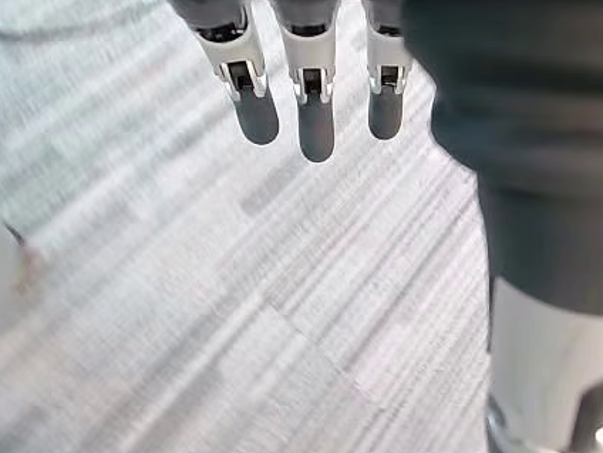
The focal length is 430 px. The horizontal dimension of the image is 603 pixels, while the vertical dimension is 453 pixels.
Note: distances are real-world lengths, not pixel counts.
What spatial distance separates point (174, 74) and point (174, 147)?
0.313 ft

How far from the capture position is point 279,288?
0.628 meters

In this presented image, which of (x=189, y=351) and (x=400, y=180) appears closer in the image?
(x=189, y=351)

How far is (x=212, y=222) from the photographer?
59.0 centimetres

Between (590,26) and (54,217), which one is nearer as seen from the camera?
(590,26)

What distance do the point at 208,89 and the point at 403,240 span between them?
1.285ft

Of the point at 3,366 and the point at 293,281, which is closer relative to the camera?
the point at 3,366

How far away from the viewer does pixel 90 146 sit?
0.531 metres

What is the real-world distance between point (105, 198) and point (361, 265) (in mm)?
378

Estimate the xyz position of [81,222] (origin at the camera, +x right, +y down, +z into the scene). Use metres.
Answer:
(-0.255, -0.005, 0.526)

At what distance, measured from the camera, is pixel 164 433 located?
1.836 feet

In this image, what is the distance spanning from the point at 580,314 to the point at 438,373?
0.785 meters

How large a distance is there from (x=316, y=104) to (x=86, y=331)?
19.25 inches

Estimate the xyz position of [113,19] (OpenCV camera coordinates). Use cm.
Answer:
(-23.0, -25.6, 54.3)

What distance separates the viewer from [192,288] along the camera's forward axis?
578 mm

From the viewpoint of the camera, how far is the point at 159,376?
1.836ft

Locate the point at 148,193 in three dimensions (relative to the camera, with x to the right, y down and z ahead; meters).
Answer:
(-0.191, -0.043, 0.558)

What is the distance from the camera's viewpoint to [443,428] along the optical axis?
30.05 inches

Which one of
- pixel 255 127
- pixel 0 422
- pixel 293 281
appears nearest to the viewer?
pixel 255 127

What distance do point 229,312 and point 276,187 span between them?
0.187m

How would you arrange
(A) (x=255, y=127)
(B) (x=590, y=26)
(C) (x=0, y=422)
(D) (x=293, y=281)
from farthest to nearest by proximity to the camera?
(D) (x=293, y=281), (C) (x=0, y=422), (A) (x=255, y=127), (B) (x=590, y=26)

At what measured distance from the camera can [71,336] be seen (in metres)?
0.520

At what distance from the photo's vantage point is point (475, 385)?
80.4cm
